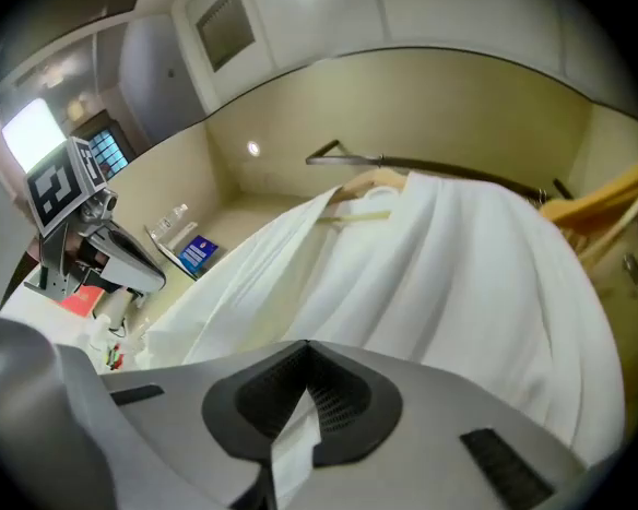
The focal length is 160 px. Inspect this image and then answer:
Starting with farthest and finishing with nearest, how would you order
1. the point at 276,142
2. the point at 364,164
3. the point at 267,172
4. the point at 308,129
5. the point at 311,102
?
1. the point at 267,172
2. the point at 276,142
3. the point at 308,129
4. the point at 311,102
5. the point at 364,164

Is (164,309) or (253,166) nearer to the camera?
(164,309)

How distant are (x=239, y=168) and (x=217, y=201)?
27.4 centimetres

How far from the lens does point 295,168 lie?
0.761 meters

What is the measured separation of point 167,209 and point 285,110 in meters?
0.841

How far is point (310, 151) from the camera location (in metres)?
0.650

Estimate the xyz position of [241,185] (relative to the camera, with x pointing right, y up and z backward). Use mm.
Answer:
(-558, 513, -1078)

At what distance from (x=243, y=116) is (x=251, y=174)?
1.185 ft

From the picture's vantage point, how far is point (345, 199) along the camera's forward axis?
332 mm

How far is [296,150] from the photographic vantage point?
0.676 metres

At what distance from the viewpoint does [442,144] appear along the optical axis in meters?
0.396

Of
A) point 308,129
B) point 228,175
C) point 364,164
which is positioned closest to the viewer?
point 364,164

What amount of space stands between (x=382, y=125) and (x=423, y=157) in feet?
0.566

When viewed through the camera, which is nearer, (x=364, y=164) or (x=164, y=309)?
(x=364, y=164)

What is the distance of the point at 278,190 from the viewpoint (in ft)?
3.104

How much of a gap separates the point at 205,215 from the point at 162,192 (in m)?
0.316

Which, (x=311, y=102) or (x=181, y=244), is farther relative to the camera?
(x=181, y=244)

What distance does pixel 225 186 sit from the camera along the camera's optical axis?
1022 millimetres

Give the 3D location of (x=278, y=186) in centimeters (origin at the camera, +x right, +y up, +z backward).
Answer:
(-24.0, 40.9, -91.7)

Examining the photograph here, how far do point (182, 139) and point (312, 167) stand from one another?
826mm

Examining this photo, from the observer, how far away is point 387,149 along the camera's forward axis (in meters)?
0.501

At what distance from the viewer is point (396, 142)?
1.541ft

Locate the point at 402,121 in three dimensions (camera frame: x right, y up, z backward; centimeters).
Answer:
(26.9, 41.8, -40.9)
